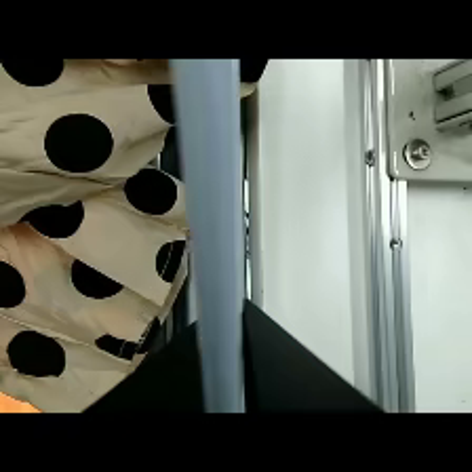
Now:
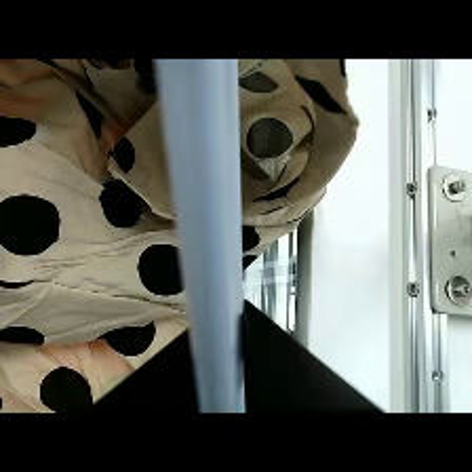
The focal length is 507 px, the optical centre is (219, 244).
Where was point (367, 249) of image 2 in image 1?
[320, 118]
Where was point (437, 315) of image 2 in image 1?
[395, 182]
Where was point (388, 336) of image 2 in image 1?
[345, 207]
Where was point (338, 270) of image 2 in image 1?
[288, 143]
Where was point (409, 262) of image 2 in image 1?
[365, 128]
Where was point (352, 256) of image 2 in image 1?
[304, 126]
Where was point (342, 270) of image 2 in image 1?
[292, 142]
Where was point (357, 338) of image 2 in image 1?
[311, 211]
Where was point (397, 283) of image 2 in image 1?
[353, 152]
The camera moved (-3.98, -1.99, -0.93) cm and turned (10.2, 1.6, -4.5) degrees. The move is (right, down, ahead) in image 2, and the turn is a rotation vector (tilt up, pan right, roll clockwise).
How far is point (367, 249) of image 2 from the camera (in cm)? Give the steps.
In image 1: (320, 118)
Lens distortion: small
Without the rotation = (320, 118) rotated by (-10.2, -1.6, 4.5) degrees = (309, 218)
Parallax in x = 309 - 367 = -58 px
Pixels from centre = 309 - 219 = 90 px
Depth = (focal length · move right - pixels from centre · move ahead) / parallax = (507 · (-3.98) - 90 · (-0.93)) / (-58) = (-2017.86 - (-83.7)) / (-58) = -1934.16 / (-58) = 33.3 cm
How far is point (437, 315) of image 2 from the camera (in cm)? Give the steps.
In image 1: (395, 182)
Lens distortion: small
Without the rotation = (395, 182) rotated by (-10.2, -1.6, 4.5) degrees = (379, 286)
Parallax in x = 379 - 437 = -58 px
Pixels from centre = 379 - 219 = 160 px
Depth = (focal length · move right - pixels from centre · move ahead) / parallax = (507 · (-3.98) - 160 · (-0.93)) / (-58) = (-2017.86 - (-148.8)) / (-58) = -1869.06 / (-58) = 32.2 cm
